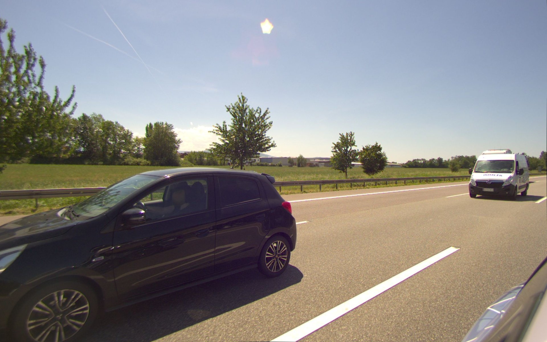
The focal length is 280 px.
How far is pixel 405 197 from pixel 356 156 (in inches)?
669

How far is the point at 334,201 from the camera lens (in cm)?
1290

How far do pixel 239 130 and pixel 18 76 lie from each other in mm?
17372

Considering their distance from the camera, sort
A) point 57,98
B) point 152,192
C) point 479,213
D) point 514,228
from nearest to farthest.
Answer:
point 152,192 → point 514,228 → point 479,213 → point 57,98

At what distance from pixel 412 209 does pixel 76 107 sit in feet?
57.4

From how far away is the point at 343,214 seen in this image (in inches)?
367

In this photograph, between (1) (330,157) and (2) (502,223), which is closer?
(2) (502,223)

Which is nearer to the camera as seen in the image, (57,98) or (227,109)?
(57,98)

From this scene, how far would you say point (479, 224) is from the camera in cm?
754

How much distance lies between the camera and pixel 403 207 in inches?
429

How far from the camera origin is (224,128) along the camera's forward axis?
22.5 metres

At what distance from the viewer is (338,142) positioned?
32.0 meters

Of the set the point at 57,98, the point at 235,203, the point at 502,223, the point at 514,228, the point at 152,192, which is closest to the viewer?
the point at 152,192

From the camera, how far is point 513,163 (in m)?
15.8

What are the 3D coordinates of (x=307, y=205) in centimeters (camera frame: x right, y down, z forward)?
(154, 149, 1165)

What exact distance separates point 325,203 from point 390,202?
289 cm

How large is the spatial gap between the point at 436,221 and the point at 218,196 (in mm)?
7022

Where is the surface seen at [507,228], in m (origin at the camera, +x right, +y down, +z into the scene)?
(5.95, 1.46, 7.09)

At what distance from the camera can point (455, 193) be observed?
17015 mm

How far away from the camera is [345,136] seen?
3119 centimetres

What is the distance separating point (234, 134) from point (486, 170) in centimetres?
1593

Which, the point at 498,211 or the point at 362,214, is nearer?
the point at 362,214

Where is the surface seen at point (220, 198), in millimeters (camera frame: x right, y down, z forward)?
(-668, 398, 3853)
